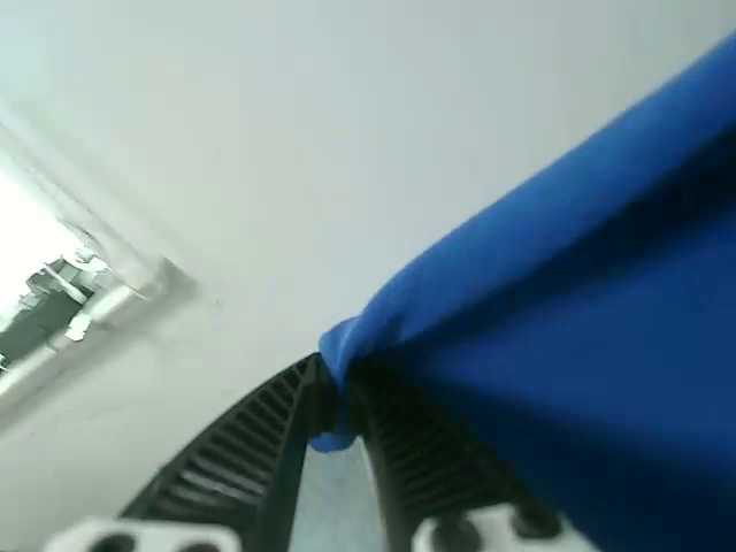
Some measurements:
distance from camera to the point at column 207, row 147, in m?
0.598 m
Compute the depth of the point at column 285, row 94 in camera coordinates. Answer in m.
0.574 m
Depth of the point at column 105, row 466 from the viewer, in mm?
838 mm
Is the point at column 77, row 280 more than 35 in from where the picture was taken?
no
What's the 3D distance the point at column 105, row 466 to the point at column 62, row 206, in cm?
44.1 cm
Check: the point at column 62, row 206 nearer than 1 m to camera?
yes
